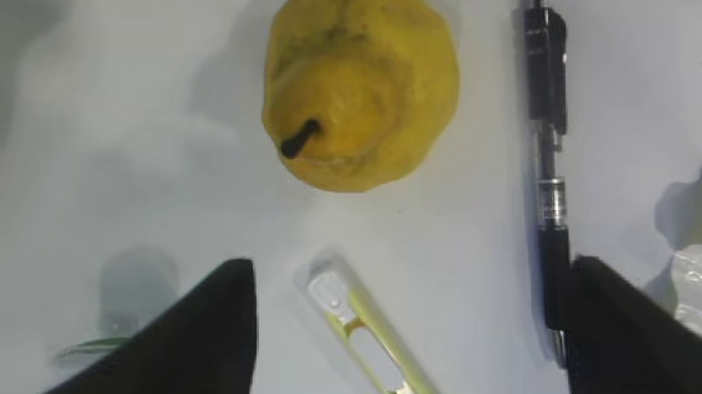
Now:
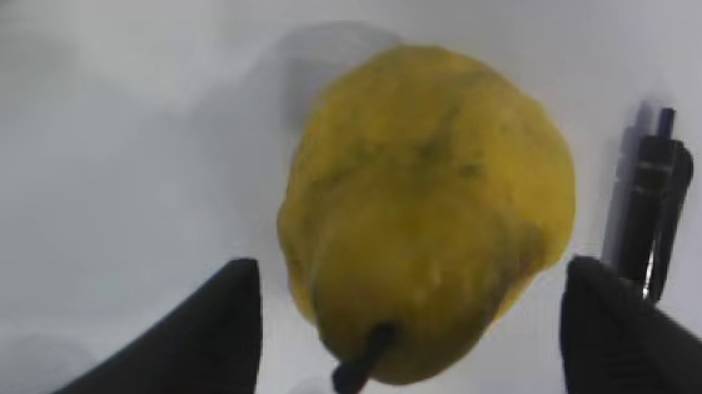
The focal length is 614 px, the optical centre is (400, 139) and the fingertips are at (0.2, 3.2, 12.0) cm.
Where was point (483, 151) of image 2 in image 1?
[368, 24]
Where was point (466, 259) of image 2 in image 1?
[362, 89]
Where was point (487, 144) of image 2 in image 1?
[370, 19]
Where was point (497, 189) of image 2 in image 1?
[381, 47]
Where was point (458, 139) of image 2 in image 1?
[350, 20]
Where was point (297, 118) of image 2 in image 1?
[263, 52]
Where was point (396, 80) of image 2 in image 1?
out of view
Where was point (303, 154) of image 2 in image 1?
[267, 68]
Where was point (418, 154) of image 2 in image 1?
[327, 37]
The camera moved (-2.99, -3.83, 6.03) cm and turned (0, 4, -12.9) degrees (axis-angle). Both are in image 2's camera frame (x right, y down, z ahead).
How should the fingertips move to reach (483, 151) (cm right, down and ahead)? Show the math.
Match in image 1: (368, 24)
Lens distortion: small
With the camera's turn undone = (368, 24) rotated by (0, -4, 12.9) degrees = (352, 14)
Shift in y = 14 - 151 = -137 px
Pixels from centre = 14 - 139 = -125 px
Depth = (focal length * move down - pixels from centre * move ahead) / shift = (614 * (-3.83) - (-125) * 6.03) / (-137) = (-2351.62 - (-753.75)) / (-137) = -1597.87 / (-137) = 11.7 cm
Right of the camera = (x - centre x) * depth / focal length = (483 - 400) * 11.7 / 614 = 1.6 cm
Down from the camera = (y - centre y) * depth / focal length = (151 - 139) * 11.7 / 614 = 0.2 cm
Offset = (right, down, depth) - fingertips = (1.6, 0.2, 11.7) - (0.2, 3.2, 12.0) = (1.4, -3.0, -0.3) cm
Between the fingers? no
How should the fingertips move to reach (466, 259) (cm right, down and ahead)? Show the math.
Match in image 1: (362, 89)
Lens distortion: small
With the camera's turn undone = (362, 89) rotated by (0, -4, 12.9) degrees = (331, 77)
Shift in y = 77 - 259 = -182 px
Pixels from centre = 77 - 139 = -62 px
Depth = (focal length * move down - pixels from centre * move ahead) / shift = (614 * (-3.83) - (-62) * 6.03) / (-182) = (-2351.62 - (-373.86)) / (-182) = -1977.76 / (-182) = 10.9 cm
Right of the camera = (x - centre x) * depth / focal length = (466 - 400) * 10.9 / 614 = 1.2 cm
Down from the camera = (y - centre y) * depth / focal length = (259 - 139) * 10.9 / 614 = 2.1 cm
Offset = (right, down, depth) - fingertips = (1.2, 2.1, 10.9) - (0.2, 3.2, 12.0) = (1.0, -1.1, -1.1) cm
Between the fingers? maybe
